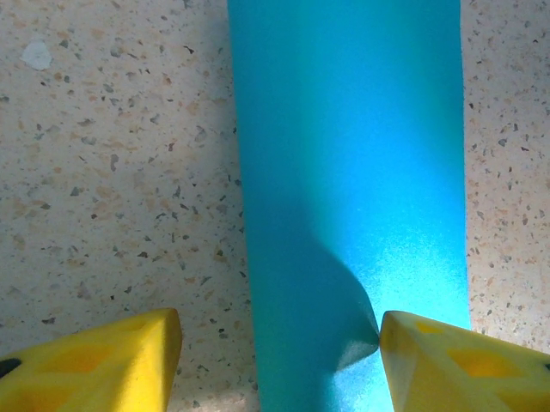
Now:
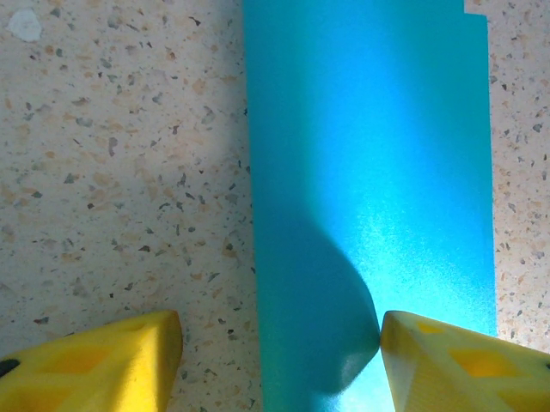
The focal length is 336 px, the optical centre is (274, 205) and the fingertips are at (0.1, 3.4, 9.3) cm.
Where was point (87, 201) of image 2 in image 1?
[90, 211]
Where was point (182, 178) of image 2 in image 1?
[177, 191]
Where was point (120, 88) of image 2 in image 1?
[121, 110]
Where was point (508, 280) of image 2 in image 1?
[478, 282]
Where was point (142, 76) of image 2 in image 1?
[141, 99]
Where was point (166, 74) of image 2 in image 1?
[163, 97]
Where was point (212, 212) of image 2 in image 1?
[204, 221]
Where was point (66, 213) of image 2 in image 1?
[72, 223]
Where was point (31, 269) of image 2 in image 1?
[39, 274]
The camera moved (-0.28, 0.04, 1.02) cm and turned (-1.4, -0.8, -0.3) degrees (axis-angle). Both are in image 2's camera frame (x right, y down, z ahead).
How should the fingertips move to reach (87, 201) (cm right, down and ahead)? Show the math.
Same point in image 1: (90, 211)
Lens distortion: small
Without the rotation = (90, 211) rotated by (1.4, 0.8, 0.3) degrees = (96, 202)
Parallax in x = 96 − 87 = 9 px, too small to triangulate
Depth ≈ 8.9 cm
Right of the camera = (x − centre x) × depth ÷ focal length = (87 − 274) × 8.9 ÷ 336 = -5.0 cm
Down from the camera = (y − centre y) × depth ÷ focal length = (201 − 205) × 8.9 ÷ 336 = -0.1 cm
From the fingertips = (right, down, depth) − fingertips = (-5.0, -0.1, 8.9) − (0.1, 3.4, 9.3) = (-5.1, -3.5, -0.4) cm
Between the fingers? no
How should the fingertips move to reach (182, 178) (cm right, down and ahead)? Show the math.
Same point in image 1: (177, 191)
Lens distortion: small
Without the rotation = (177, 191) rotated by (1.4, 0.8, 0.3) degrees = (182, 182)
Parallax in y = 182 − 178 = 4 px, too small to triangulate
Depth ≈ 9.5 cm
Right of the camera = (x − centre x) × depth ÷ focal length = (182 − 274) × 9.5 ÷ 336 = -2.6 cm
Down from the camera = (y − centre y) × depth ÷ focal length = (178 − 205) × 9.5 ÷ 336 = -0.8 cm
From the fingertips = (right, down, depth) − fingertips = (-2.6, -0.8, 9.5) − (0.1, 3.4, 9.3) = (-2.7, -4.2, 0.2) cm
Between the fingers? no
